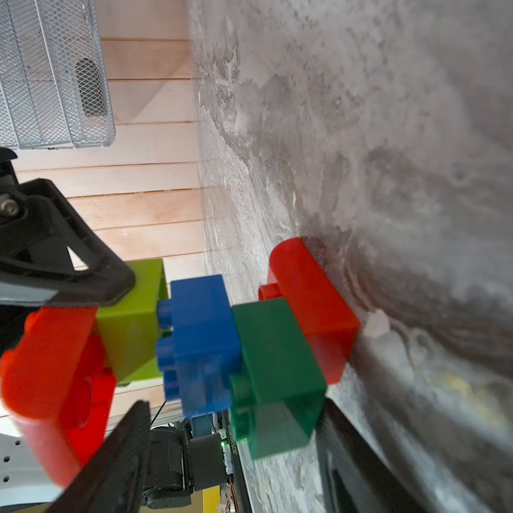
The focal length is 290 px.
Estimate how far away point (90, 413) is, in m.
0.083
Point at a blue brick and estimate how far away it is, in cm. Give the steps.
Location: (201, 351)
Endpoints: (156, 354), (238, 338)
Apparent size = sqrt((238 - 156)^2 + (354 - 338)^2) = 84 px
Physical size: about 2.3 cm
Depth = focal length * physical size / apparent size = 290 * 2.3 / 84 = 7.9 cm
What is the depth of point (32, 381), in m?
0.072
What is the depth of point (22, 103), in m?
0.392
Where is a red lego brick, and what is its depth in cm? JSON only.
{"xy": [298, 280], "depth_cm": 10.3}
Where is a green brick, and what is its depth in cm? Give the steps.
Location: (278, 389)
Endpoints: (231, 378), (324, 379)
Apparent size = sqrt((324 - 231)^2 + (379 - 378)^2) = 93 px
Physical size: about 2.5 cm
Depth = focal length * physical size / apparent size = 290 * 2.5 / 93 = 7.8 cm
